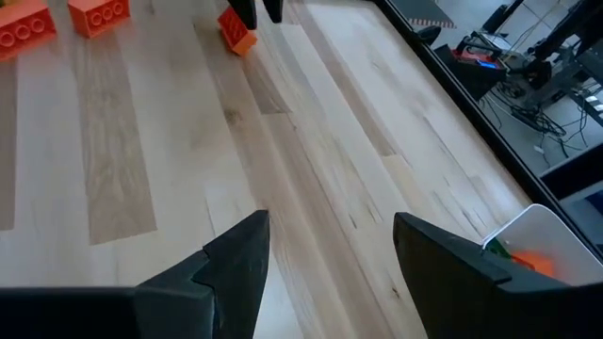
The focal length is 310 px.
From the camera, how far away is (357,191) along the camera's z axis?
0.35 meters

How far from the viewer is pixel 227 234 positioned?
0.09 m

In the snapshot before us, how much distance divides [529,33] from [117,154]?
147.51 inches

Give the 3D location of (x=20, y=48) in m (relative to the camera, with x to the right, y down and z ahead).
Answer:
(-0.282, -0.121, 0.299)

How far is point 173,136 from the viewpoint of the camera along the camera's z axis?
30.6cm

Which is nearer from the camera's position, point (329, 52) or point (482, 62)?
point (329, 52)

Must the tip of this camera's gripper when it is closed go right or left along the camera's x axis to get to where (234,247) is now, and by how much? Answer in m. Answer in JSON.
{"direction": "left", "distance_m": 0.029}

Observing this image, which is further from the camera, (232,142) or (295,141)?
(295,141)

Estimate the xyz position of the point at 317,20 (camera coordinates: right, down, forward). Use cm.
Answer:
(2.0, -26.3, 53.0)

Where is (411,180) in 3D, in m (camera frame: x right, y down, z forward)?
(0.132, 0.011, 0.385)

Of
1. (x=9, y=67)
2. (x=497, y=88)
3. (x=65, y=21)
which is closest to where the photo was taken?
(x=9, y=67)

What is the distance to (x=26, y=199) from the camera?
9.12 inches

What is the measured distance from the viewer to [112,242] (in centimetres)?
23.5

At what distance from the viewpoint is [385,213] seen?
0.34 m

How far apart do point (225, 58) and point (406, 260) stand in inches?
14.62

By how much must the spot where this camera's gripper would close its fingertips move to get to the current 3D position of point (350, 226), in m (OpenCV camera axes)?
(0.036, 0.038, 0.208)

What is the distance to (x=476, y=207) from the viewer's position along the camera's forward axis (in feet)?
1.31

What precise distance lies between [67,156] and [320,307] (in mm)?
252

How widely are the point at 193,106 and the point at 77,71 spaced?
0.12 metres

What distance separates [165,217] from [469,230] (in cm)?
34.0

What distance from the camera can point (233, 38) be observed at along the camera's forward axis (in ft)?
1.30

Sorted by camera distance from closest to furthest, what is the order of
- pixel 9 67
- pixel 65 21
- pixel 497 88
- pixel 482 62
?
1. pixel 9 67
2. pixel 65 21
3. pixel 482 62
4. pixel 497 88

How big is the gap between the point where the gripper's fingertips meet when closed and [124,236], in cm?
20.5

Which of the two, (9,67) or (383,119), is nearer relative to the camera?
(9,67)

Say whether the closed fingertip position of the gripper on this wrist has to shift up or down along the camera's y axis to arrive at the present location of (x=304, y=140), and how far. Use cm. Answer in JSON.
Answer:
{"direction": "up", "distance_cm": 5.5}

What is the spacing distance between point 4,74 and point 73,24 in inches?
3.83

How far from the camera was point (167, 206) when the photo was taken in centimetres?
26.4
